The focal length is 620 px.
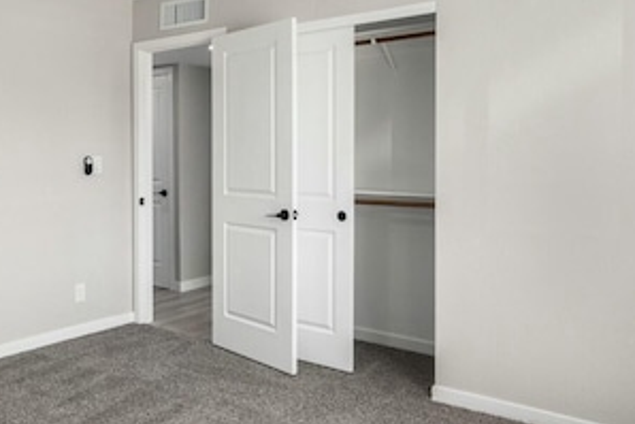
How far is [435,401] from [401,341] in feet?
3.14

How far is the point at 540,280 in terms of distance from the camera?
3.13m

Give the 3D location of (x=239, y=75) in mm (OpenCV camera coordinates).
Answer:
(-507, -870, 3824)

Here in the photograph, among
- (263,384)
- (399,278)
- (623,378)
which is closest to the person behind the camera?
(623,378)

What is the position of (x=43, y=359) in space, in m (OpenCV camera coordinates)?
(-1.73, 0.92, 3.72)

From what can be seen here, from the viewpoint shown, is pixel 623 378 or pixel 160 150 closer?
pixel 623 378

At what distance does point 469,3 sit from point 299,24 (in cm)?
102

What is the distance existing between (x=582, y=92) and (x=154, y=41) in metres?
2.84

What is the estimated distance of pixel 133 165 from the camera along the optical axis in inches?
179

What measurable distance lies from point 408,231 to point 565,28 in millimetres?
1754

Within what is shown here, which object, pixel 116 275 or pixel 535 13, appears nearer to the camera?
pixel 535 13

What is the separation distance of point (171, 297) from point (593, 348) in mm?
3621

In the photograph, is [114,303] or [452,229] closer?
[452,229]

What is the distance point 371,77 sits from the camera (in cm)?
438

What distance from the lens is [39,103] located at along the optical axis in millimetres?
3837

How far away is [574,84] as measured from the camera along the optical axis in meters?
2.96

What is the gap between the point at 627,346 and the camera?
2970 mm

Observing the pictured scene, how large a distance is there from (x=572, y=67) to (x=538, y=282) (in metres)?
1.01

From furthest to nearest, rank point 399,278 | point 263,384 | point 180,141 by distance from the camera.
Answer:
point 180,141 > point 399,278 > point 263,384

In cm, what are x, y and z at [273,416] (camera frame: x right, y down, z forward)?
(-24, 99, 310)

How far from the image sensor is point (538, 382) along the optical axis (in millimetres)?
3190

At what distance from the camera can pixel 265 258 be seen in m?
3.82

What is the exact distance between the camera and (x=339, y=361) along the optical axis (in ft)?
12.7
